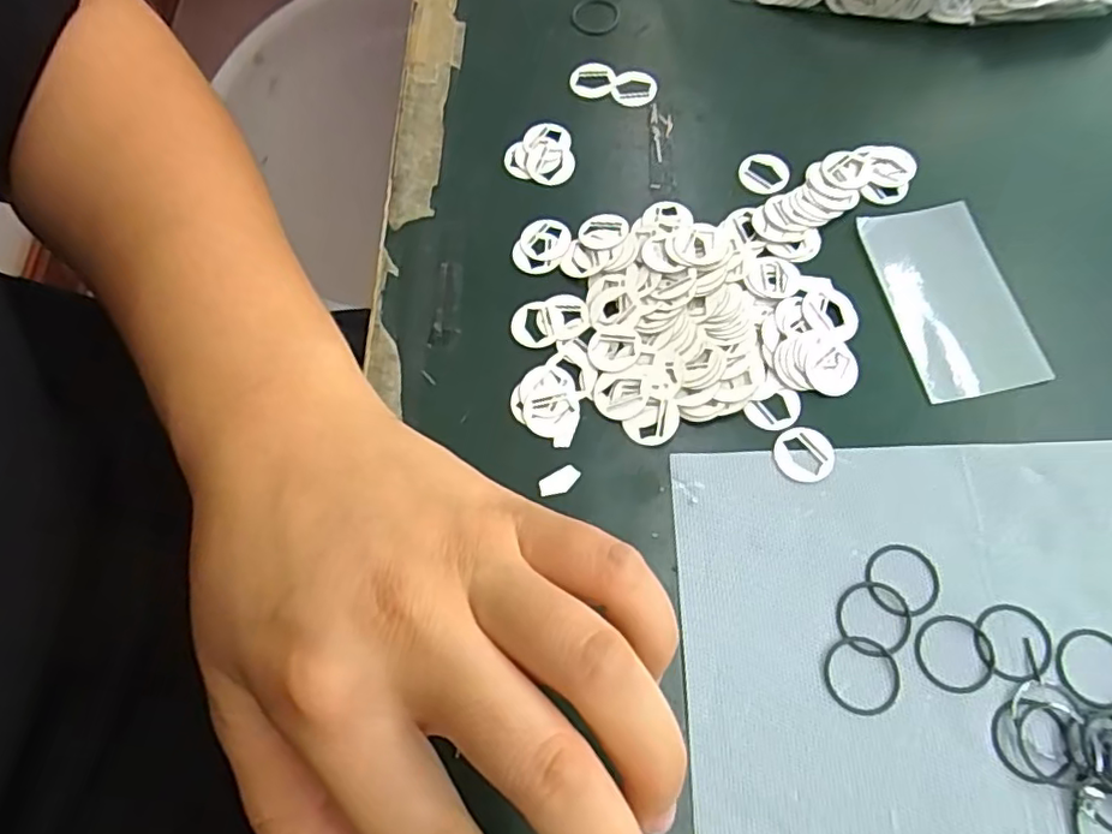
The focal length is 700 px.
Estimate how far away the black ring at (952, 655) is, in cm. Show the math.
Endpoints: (954, 615), (954, 694)
Physical size: about 2.2 cm
Size in pixels = 694 - 615 = 79 px
Distance = focal length * physical size / size in pixels = 700 * 2.2 / 79 = 19.5 cm
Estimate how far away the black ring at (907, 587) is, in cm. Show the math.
Endpoints: (871, 554), (932, 609)
Physical size: about 2.4 cm
Size in pixels = sqrt((932 - 871)^2 + (609 - 554)^2) = 82 px
Distance = focal length * physical size / size in pixels = 700 * 2.4 / 82 = 20.5 cm
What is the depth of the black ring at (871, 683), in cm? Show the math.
Endpoints: (821, 674), (900, 674)
Physical size: about 2.2 cm
Size in pixels = 900 - 821 = 79 px
Distance = focal length * physical size / size in pixels = 700 * 2.2 / 79 = 19.5 cm
